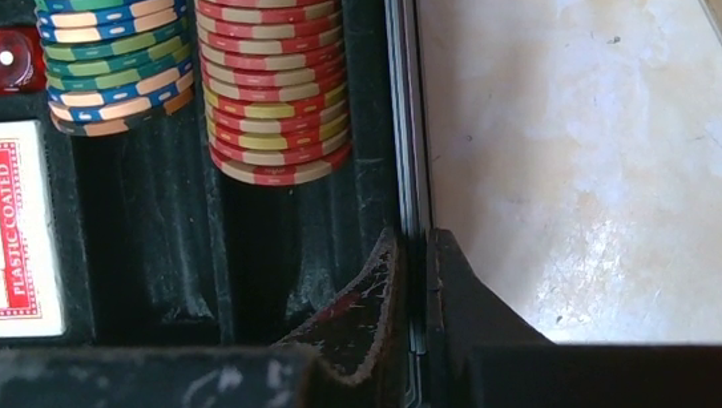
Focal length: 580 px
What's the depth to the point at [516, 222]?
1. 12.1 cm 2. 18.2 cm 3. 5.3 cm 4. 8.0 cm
2
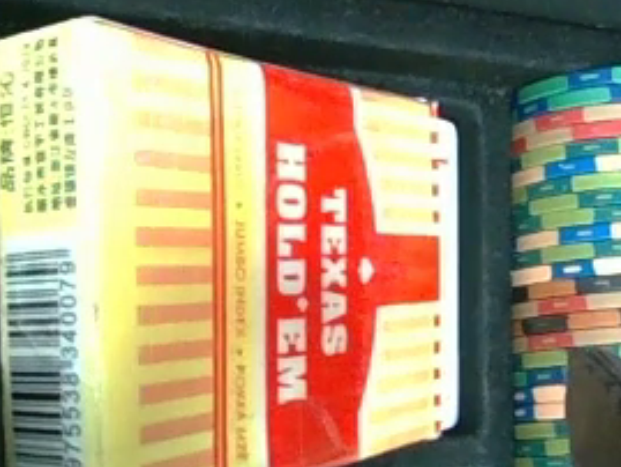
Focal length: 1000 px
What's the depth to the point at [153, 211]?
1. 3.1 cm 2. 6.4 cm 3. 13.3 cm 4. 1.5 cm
3
